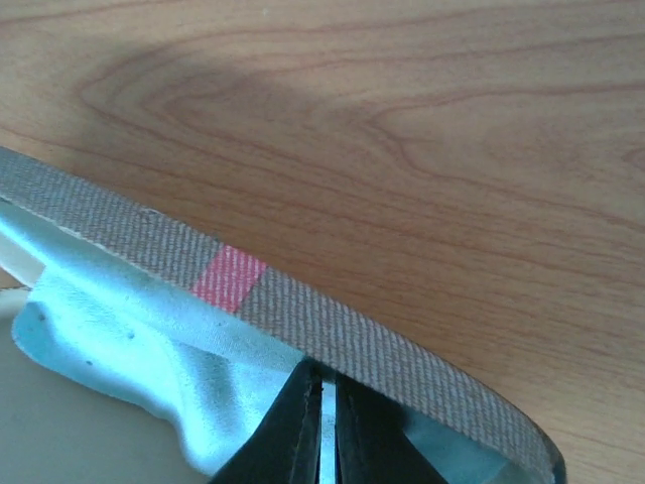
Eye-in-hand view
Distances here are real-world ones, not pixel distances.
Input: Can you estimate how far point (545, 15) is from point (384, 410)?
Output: 109 millimetres
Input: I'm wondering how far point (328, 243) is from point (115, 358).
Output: 72 millimetres
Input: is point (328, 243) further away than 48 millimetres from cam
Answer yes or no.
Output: Yes
